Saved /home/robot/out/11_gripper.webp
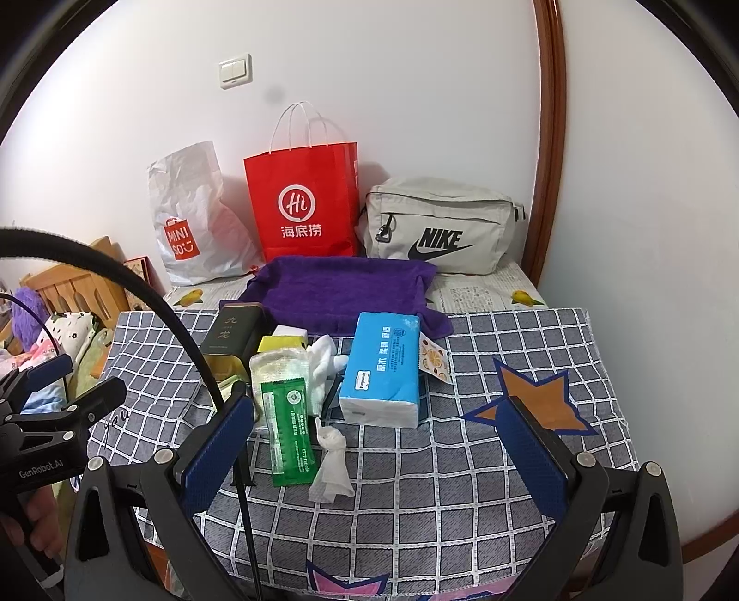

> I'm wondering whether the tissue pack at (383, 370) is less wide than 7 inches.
yes
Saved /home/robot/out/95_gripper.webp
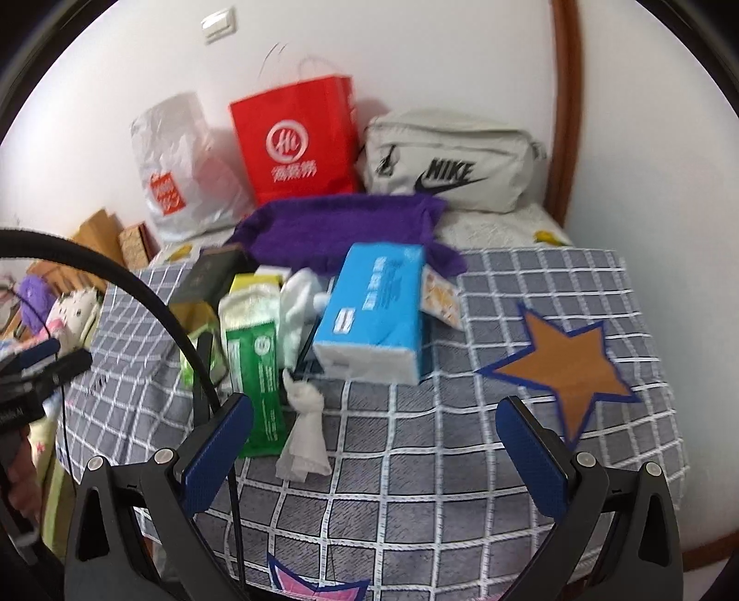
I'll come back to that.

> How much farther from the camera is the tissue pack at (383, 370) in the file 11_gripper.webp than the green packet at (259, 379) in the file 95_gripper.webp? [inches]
3.2 inches
